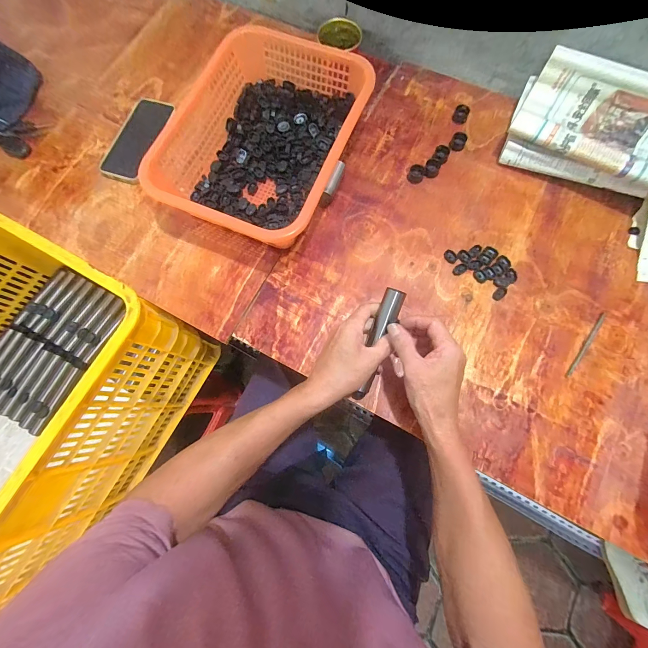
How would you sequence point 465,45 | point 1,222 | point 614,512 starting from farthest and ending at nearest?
1. point 465,45
2. point 1,222
3. point 614,512

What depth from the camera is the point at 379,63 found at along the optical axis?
593 millimetres

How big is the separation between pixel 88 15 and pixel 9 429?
85.9cm

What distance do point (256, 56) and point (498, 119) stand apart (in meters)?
0.427

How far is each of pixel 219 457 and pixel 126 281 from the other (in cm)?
32.5

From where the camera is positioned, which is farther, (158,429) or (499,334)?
(158,429)

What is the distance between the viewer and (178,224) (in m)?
0.510

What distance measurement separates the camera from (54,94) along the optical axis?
0.577 m

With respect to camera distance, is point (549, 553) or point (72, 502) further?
point (549, 553)

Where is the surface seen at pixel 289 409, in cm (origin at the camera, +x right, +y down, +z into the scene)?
(-4.0, 9.9, 36.1)

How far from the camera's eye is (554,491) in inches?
15.60

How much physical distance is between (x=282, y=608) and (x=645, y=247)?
0.650 meters

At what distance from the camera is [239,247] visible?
19.69 inches

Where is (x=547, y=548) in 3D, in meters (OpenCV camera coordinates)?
(0.686, 0.687, 0.951)

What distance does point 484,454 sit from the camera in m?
0.409

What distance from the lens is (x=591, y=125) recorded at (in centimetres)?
48.7

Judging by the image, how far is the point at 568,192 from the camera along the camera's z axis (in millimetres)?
500

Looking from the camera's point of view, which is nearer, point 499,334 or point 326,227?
point 499,334

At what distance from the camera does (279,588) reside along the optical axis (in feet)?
0.879

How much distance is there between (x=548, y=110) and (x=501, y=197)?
0.508ft

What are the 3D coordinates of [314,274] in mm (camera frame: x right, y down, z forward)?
(-16, -78, 485)

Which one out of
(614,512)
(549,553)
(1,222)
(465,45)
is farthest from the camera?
(549,553)

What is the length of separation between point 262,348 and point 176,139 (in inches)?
13.30
